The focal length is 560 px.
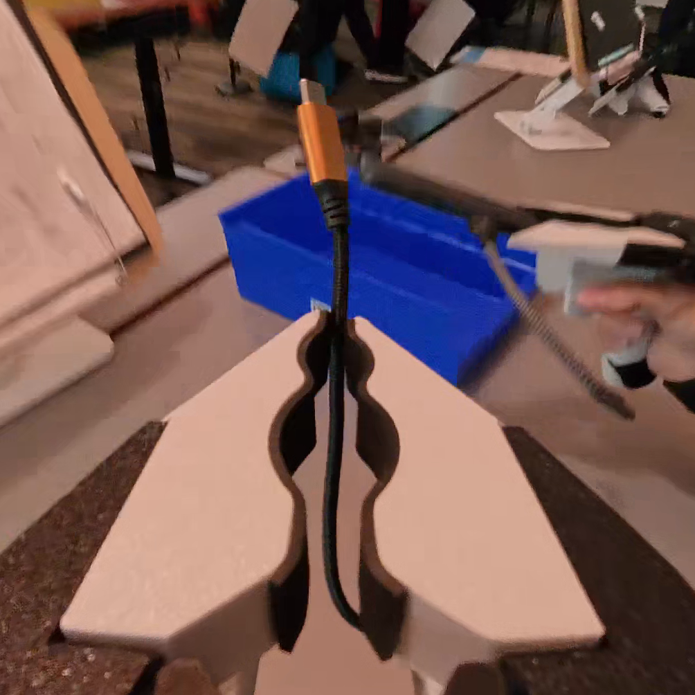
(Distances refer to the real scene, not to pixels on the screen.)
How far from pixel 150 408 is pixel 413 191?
12.21 inches

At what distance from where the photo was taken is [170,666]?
5.8cm

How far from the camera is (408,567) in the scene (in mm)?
71

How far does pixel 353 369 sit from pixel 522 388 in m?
0.462

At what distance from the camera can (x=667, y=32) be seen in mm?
2637

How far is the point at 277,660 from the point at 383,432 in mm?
302

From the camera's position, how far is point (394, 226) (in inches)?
27.66

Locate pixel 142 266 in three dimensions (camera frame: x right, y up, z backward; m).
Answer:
(-0.189, 0.074, -0.515)

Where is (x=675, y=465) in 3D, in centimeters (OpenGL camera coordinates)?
(28.1, -10.2, -47.9)

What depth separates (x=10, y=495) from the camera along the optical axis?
0.417 meters

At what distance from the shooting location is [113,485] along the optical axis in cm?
8.2

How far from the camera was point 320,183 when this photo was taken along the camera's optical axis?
14.4cm

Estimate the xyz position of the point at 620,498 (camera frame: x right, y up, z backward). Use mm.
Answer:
(220, -123, -448)

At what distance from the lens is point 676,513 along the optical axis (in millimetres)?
440

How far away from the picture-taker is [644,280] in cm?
35.5
